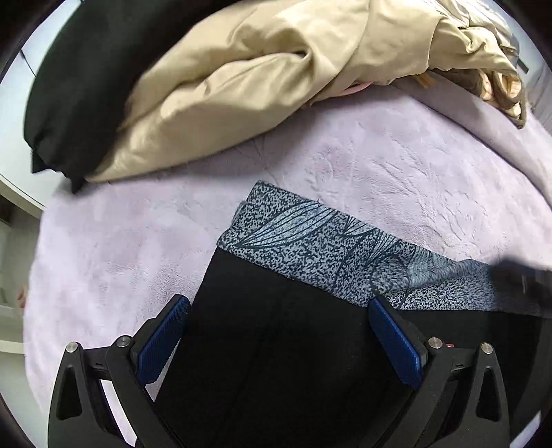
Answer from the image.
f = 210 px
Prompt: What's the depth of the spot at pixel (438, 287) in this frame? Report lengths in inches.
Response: About 3.6 inches from the camera.

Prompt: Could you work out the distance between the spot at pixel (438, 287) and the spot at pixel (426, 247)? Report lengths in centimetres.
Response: About 2.5 centimetres apart.

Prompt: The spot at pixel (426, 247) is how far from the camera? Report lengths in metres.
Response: About 0.103 metres from the camera.

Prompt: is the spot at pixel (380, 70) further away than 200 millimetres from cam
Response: no

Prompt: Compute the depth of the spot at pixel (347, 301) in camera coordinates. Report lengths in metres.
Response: 0.098 metres, roughly.

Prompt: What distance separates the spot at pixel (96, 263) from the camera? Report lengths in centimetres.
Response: That's 10.3 centimetres.

